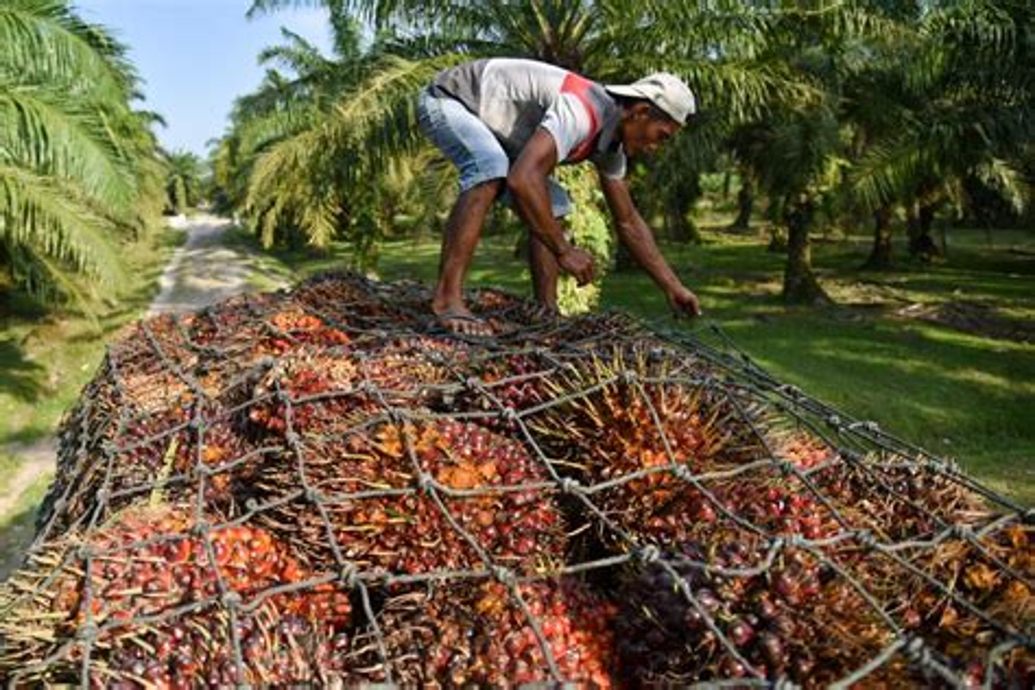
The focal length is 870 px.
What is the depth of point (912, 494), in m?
1.666
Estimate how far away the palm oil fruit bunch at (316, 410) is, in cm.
186.1
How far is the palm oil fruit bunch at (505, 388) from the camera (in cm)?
193.5
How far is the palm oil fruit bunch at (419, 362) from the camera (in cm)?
206.6
